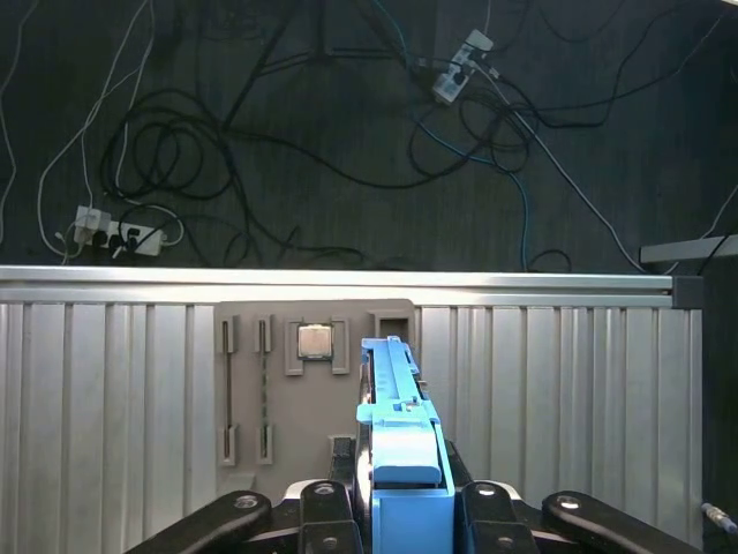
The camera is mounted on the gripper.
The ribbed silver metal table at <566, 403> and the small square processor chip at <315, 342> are 28.9 cm apart.
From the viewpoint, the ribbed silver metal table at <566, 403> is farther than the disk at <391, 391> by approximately 35.8 cm.
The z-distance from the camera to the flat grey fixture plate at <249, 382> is 46.2 cm.
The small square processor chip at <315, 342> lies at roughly 46.2 cm from the camera.
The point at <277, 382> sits 46.5 cm from the camera.
